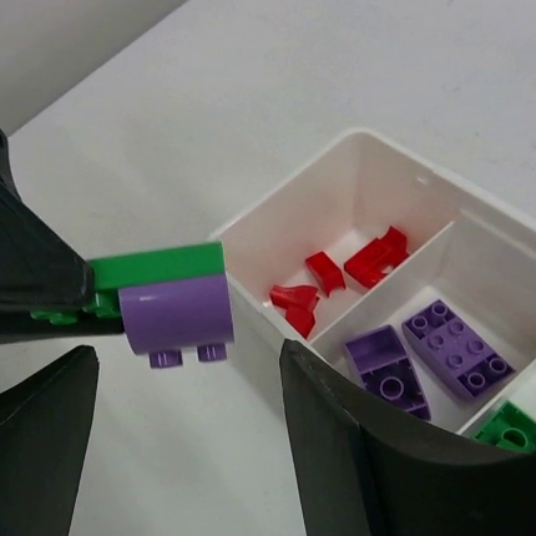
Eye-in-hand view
[request] Which is the smaller object in reality, the green brick seen at (119, 273) or the purple lego seen at (448, 345)? Answer in JSON.
[reply] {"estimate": "green brick"}
[request] left or right: which way does the green brick seen at (119, 273) go to reach the white tray seen at (525, 287)? Answer in JSON.
[reply] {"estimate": "right"}
[request] quick one: does the purple lego seen at (448, 345) move right or left to get to the green brick seen at (119, 273)? Answer in JSON.
[reply] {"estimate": "left"}
